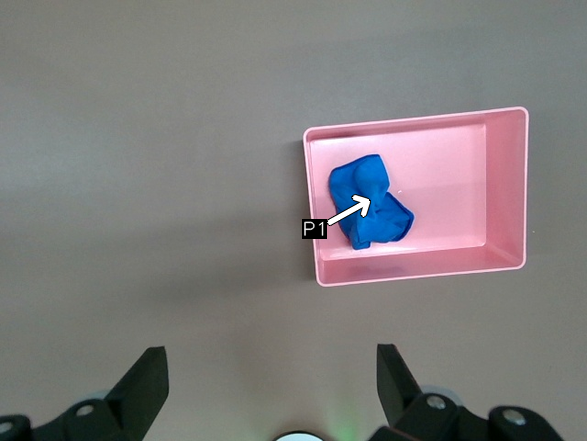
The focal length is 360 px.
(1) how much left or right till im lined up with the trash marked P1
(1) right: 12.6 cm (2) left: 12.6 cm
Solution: (1) right: 12.6 cm
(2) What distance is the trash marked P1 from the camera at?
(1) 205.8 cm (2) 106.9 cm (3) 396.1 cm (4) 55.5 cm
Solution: (4) 55.5 cm
